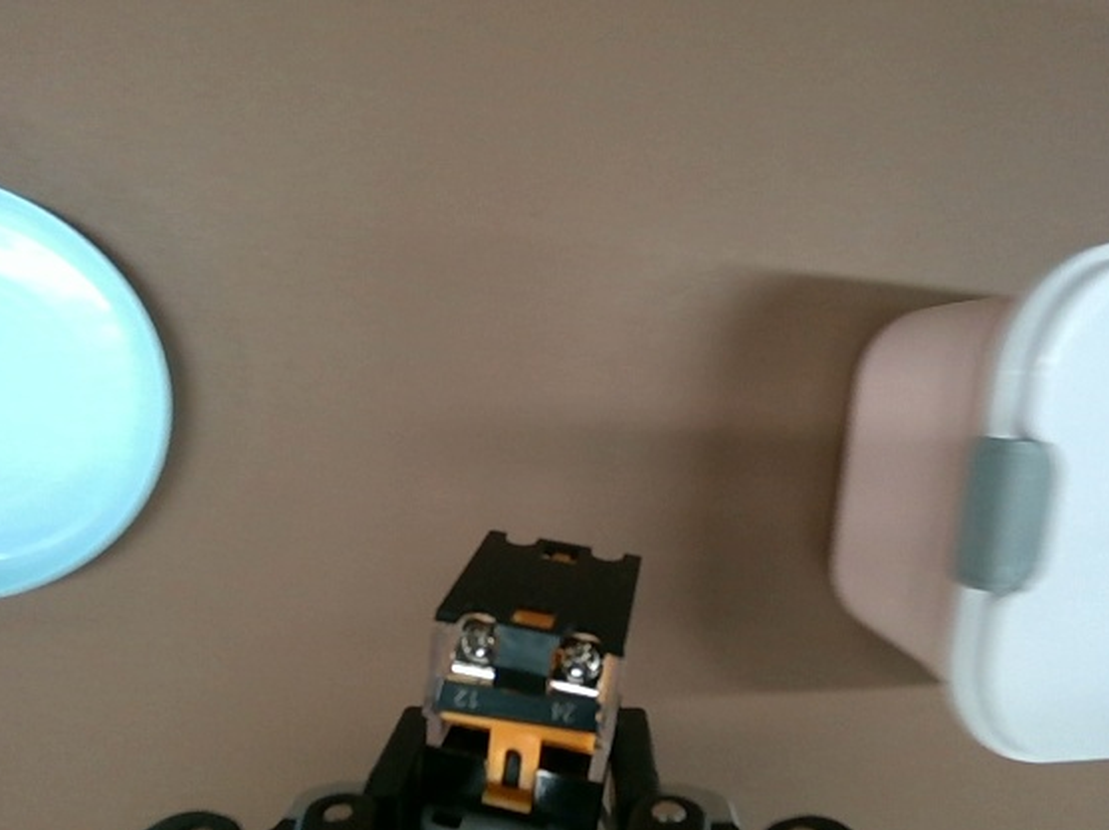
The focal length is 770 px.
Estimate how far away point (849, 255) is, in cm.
44.9
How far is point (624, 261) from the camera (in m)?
0.41
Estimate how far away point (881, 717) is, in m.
0.52
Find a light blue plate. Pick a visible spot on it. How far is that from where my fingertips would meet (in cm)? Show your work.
Where the fingertips would meet: at (521, 778), depth ≈ 16.4 cm
Light blue plate: at (48, 379), depth ≈ 34.7 cm
Forward = object depth - fingertip depth = 34.7 - 16.4 = 18.3 cm
Right of the fingertips ≈ -22.6 cm
Down from the fingertips ≈ -11.1 cm
Distance = √(forward² + right² + down²) = √(18.3² + (-22.6)² + (-11.1)²) = 31.1 cm
